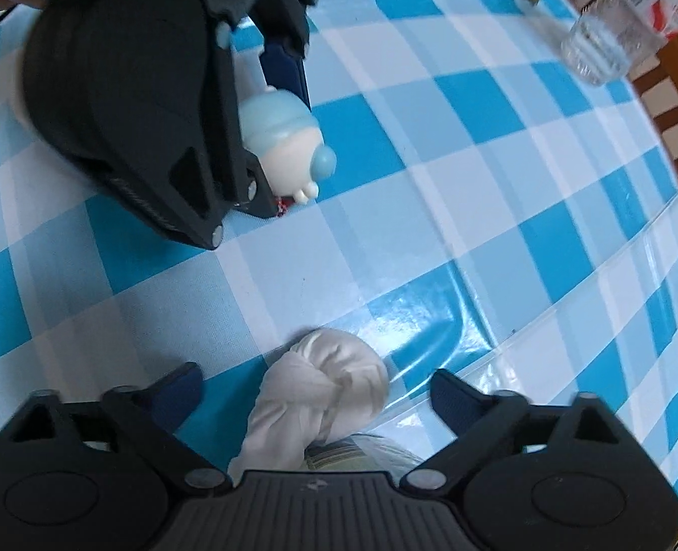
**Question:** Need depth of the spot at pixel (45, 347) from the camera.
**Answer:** Approximately 14.5 centimetres.

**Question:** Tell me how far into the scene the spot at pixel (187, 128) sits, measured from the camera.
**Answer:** Approximately 7.8 centimetres.

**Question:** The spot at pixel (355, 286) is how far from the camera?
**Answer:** Approximately 18.4 centimetres.

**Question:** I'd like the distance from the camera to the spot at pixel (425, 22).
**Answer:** Approximately 22.8 centimetres.

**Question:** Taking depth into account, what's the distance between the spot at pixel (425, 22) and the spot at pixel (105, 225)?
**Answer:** Approximately 25.3 centimetres.

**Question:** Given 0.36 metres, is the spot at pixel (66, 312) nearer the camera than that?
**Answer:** Yes.

